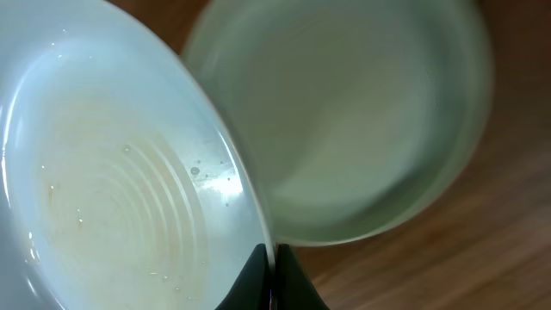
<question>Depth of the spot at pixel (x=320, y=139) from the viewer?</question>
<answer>18.3 cm</answer>
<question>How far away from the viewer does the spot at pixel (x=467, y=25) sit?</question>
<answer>15.7 cm</answer>
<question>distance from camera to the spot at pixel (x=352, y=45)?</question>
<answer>17.8 cm</answer>
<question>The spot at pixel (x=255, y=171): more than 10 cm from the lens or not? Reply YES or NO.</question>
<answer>YES</answer>
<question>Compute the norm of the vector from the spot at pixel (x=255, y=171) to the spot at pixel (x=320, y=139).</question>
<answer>5.2 cm</answer>
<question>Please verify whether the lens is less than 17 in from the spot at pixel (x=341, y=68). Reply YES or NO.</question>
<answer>YES</answer>
